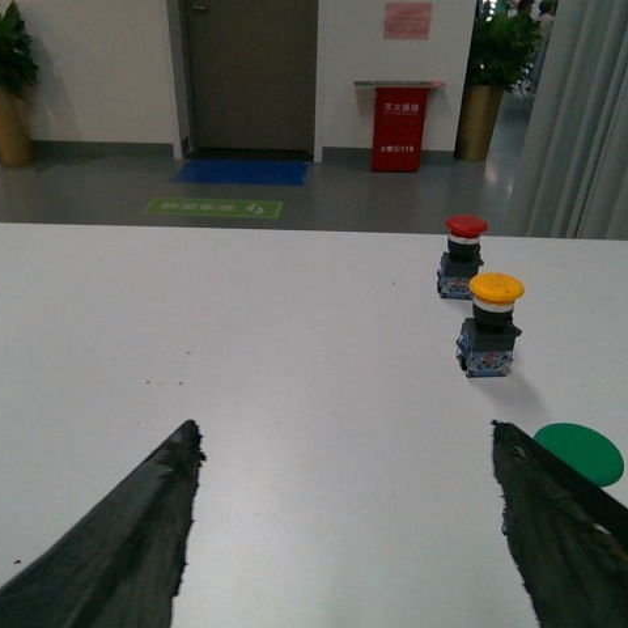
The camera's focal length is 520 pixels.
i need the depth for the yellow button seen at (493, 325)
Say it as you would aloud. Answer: Thirty-eight centimetres.
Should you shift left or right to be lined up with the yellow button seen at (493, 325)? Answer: Right.
